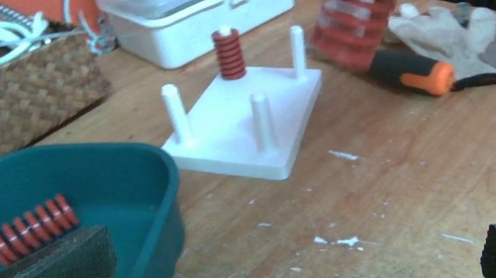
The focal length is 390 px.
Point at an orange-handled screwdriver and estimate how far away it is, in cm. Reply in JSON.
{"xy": [399, 68], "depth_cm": 40.4}
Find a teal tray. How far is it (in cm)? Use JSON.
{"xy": [120, 187], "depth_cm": 29.5}
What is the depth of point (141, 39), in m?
0.500
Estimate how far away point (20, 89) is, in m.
0.366
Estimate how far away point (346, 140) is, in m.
0.359
